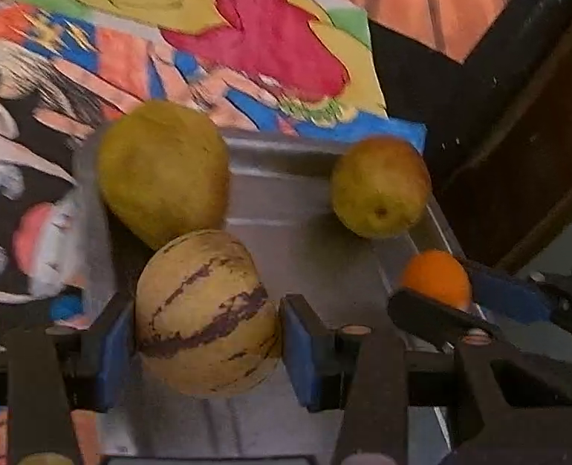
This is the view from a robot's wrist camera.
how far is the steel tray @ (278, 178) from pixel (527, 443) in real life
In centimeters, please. 24.3cm
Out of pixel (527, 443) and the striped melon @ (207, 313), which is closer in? Pixel (527, 443)
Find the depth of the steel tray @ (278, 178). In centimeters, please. 29.9cm
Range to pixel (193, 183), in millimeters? 206mm
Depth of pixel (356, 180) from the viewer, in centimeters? 26.7cm
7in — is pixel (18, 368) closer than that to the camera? Yep
